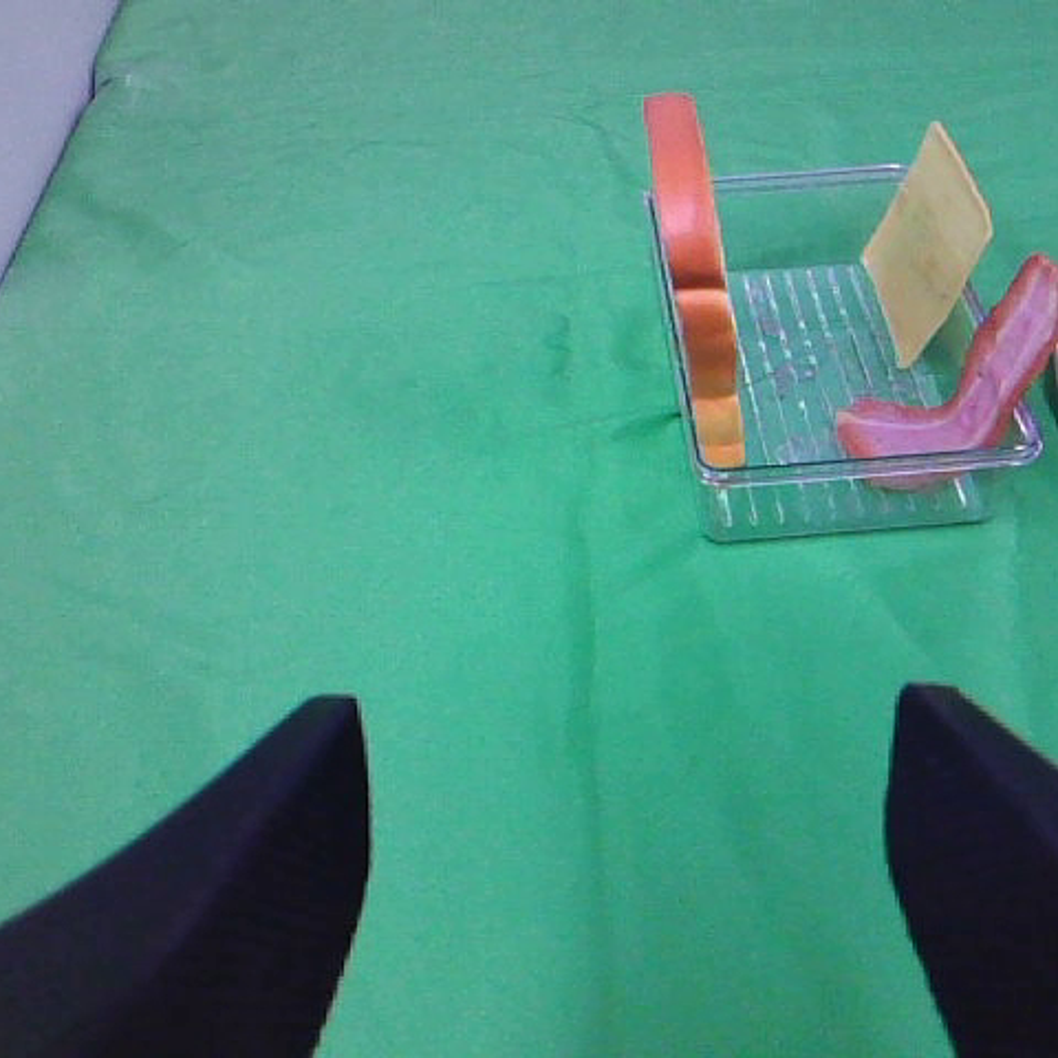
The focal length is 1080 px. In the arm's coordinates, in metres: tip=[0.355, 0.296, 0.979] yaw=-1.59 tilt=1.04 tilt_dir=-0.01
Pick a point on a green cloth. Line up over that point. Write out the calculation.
Green cloth: at (364, 441)
Going straight down, the gripper lands: below the picture
Offset right in the picture ≈ -0.112 m
Offset up in the picture ≈ 0.266 m
Picture right, in the arm's axes = (cos(yaw), sin(yaw)) = (cos(-1.59), sin(-1.59)) = (-0.019, -1.000)
Picture up, in the arm's axes = (-sin(yaw), cos(yaw)) = (1.000, -0.019)
Move = offset right * picture right + offset up * picture up = -0.112 * (-0.019, -1.000) + 0.266 * (1.000, -0.019) = (0.268, 0.107) m
New position = tip + move = (0.355, 0.296) + (0.268, 0.107) = (0.623, 0.403) m
Distance to move = sqrt(0.268^2 + 0.107^2) = 0.289 m
Lined up before moving (within 0.02 m)? 0.289 >= 0.02, so no
